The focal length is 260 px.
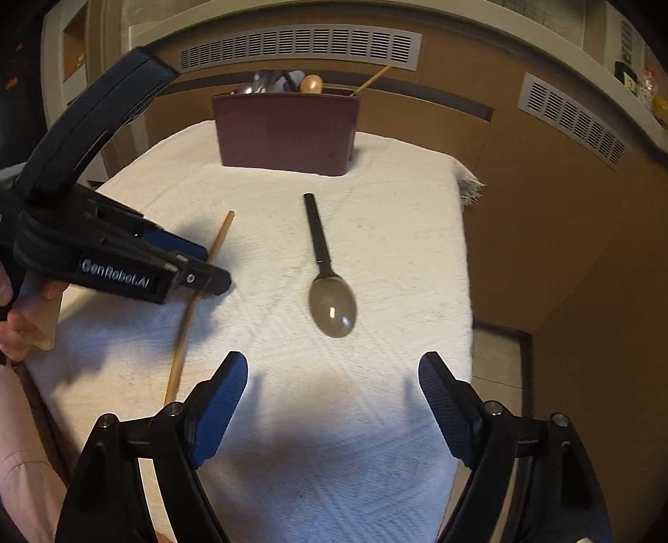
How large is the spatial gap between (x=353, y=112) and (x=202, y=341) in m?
0.268

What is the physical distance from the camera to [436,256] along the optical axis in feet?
0.733

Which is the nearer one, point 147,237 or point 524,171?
point 147,237

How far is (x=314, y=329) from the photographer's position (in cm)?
16.5

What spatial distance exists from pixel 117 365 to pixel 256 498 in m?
0.127

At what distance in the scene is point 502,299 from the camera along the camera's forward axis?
618mm

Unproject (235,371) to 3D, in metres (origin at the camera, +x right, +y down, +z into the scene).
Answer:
(-0.041, 0.042, 0.100)

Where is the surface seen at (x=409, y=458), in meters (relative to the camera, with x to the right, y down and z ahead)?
(0.041, 0.099, 0.111)

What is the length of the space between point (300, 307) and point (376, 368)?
65mm

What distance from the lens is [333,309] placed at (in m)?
0.170

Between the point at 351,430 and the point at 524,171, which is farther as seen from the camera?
the point at 524,171

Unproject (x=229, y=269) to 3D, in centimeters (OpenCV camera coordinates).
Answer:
(-8.1, -0.2, 19.4)

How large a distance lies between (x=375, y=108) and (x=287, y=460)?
0.531 meters

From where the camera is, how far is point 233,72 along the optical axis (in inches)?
17.24

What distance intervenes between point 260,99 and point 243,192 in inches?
4.54

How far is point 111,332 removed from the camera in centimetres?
14.2

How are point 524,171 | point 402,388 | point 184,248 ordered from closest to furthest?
1. point 402,388
2. point 184,248
3. point 524,171

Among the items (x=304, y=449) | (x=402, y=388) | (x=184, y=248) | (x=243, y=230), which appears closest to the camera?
(x=304, y=449)

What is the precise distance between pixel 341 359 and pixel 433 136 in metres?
0.454

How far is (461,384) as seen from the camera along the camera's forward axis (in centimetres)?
8.3

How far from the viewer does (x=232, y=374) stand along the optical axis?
0.314 feet

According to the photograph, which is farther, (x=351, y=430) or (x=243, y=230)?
(x=243, y=230)

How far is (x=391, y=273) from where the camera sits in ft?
0.671
